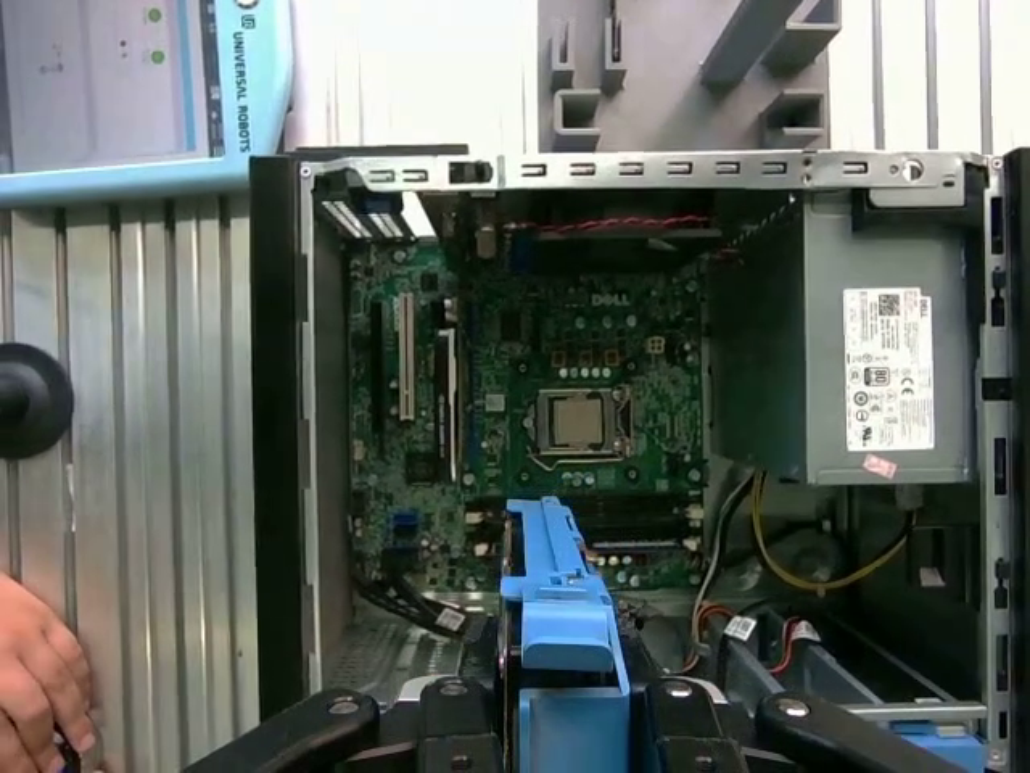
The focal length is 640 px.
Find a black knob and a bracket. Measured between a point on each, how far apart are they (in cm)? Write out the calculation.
Black knob: at (24, 405), depth ≈ 44.5 cm
Bracket: at (556, 598), depth ≈ 14.4 cm
Difference in the image plane ≈ 35.6 cm
Depth difference = 44.5 - 14.4 = 30.1 cm
Straight-line distance = √(difference in the image plane² + depth difference²) = √(35.6² + 30.1²) = 46.6 cm
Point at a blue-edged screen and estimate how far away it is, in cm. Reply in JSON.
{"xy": [131, 82], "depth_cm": 42.8}
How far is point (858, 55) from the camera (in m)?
0.46
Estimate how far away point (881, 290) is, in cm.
30.2
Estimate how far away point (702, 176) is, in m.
0.29
